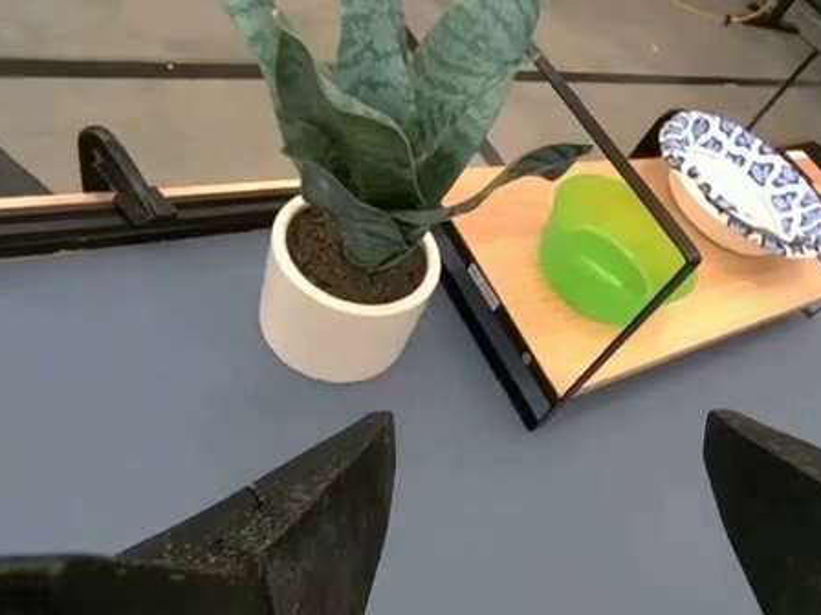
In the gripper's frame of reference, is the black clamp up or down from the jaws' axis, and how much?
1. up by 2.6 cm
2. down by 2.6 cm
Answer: 1
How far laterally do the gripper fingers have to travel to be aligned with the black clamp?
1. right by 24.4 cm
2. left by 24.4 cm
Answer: 2
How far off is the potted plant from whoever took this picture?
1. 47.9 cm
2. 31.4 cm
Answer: 2
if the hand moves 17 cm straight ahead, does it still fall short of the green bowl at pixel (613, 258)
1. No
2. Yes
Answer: 2
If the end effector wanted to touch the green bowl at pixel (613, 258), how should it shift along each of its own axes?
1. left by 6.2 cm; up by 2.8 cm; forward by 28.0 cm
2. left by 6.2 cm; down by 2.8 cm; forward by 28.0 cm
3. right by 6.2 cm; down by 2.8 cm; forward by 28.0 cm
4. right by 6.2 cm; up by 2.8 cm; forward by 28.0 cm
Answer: 3
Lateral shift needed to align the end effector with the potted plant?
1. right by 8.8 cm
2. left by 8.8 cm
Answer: 2
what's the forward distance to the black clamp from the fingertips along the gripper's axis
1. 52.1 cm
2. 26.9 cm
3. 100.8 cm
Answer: 2
